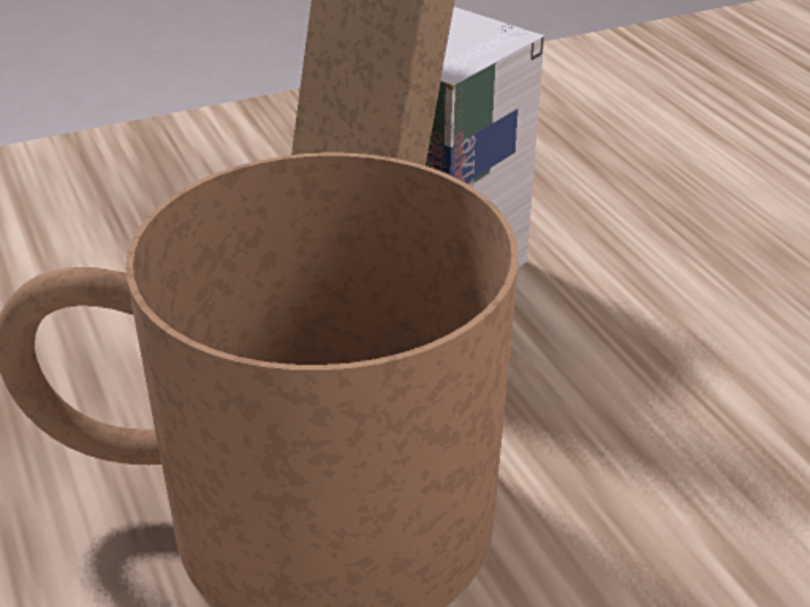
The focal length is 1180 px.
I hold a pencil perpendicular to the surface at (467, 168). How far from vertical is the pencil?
90°.
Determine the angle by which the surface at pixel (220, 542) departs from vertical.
1°.
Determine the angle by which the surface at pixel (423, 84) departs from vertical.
0°.
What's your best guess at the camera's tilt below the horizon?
36°.
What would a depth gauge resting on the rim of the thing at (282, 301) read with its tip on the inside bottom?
8.8cm.
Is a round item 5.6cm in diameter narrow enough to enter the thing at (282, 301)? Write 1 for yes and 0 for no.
1
